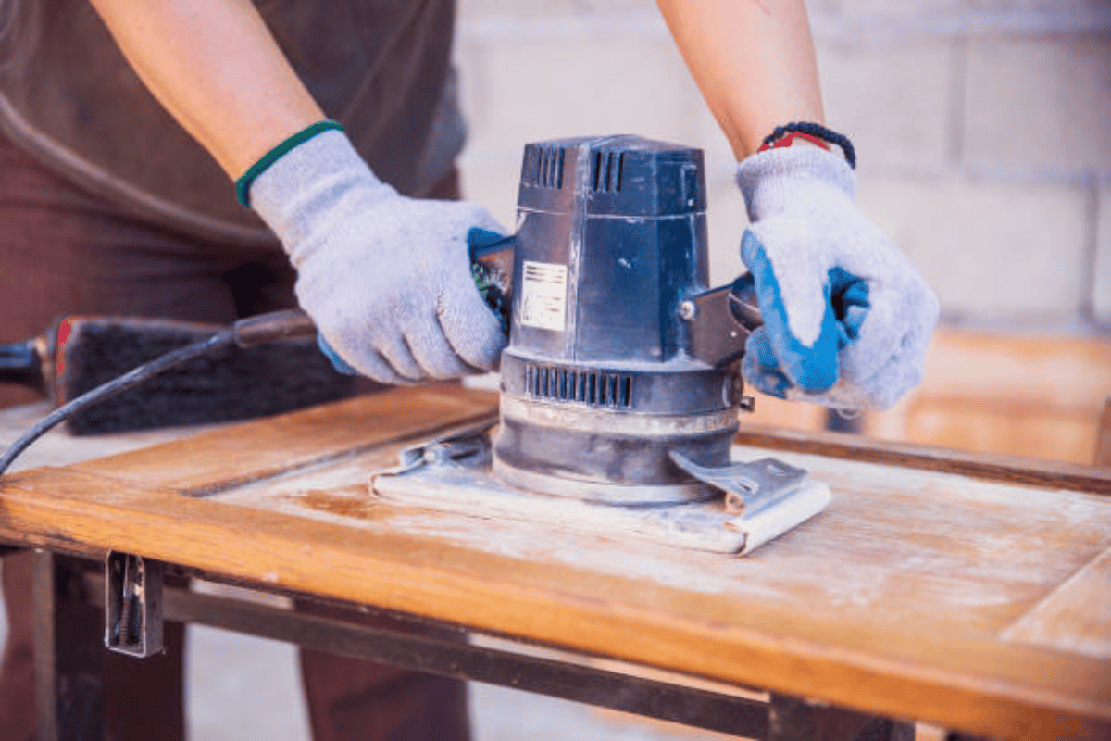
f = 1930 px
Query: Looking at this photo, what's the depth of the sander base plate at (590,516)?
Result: Around 105.6 cm
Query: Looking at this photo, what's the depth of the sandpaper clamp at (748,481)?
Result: Around 106.8 cm
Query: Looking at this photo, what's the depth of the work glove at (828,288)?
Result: Around 102.3 cm
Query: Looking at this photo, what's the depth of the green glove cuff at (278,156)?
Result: Around 115.9 cm
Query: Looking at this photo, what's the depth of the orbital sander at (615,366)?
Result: Around 105.7 cm
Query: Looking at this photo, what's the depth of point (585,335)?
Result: Around 106.1 cm
